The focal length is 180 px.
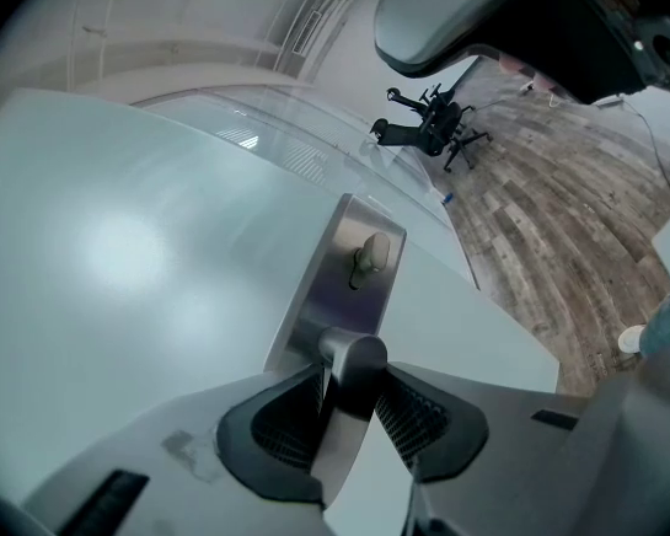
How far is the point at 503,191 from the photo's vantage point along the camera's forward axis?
3.403 ft

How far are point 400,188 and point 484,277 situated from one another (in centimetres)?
88.6

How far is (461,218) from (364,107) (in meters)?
2.850

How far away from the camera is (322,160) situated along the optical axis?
38.07 inches

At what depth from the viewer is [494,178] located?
1.154 metres

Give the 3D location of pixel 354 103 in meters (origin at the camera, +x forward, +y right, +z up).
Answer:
(2.714, 0.319, 2.977)

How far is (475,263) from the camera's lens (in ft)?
3.562

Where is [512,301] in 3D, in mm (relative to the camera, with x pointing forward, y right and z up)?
(724, 918, -174)

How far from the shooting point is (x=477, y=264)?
41.88 inches

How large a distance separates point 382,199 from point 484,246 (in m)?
0.792

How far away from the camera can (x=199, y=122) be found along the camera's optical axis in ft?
2.120

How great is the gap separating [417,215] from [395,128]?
1.472 meters

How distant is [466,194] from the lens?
1.458 metres

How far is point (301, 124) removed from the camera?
3.864 feet

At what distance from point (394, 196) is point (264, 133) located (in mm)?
878

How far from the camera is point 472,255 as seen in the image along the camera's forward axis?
3.758 feet

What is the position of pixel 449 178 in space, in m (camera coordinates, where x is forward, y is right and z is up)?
(1.846, 1.333, 1.063)

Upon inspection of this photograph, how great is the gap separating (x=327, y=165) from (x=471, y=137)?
1942 millimetres
